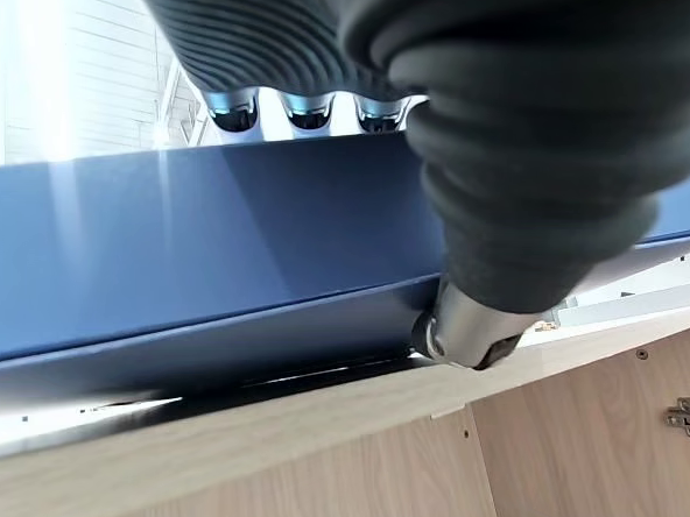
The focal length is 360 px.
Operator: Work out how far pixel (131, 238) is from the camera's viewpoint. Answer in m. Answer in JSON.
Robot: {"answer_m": 0.092}
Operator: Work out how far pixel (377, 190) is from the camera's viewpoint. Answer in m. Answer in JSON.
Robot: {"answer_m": 0.110}
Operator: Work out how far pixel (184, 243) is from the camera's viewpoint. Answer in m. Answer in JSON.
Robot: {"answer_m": 0.093}
